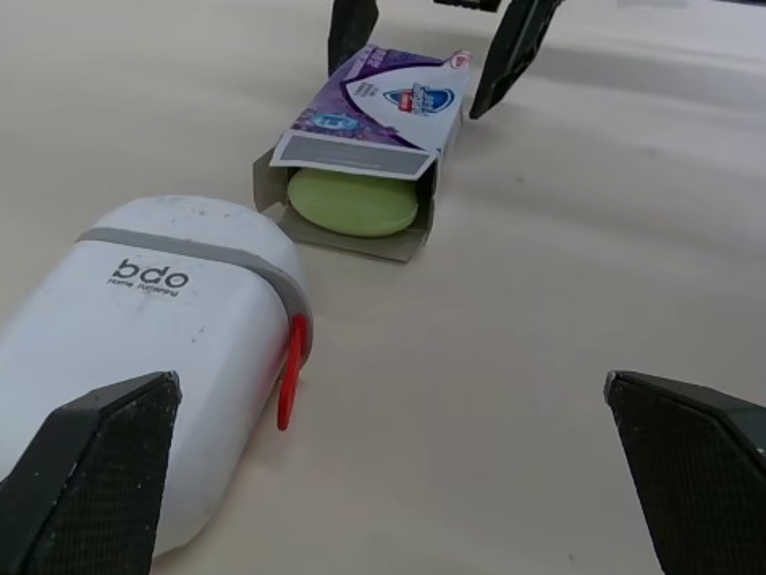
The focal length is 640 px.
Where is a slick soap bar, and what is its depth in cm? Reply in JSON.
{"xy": [353, 205], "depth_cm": 24.4}
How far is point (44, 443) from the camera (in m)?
0.070
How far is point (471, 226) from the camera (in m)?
0.270
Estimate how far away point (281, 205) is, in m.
0.265
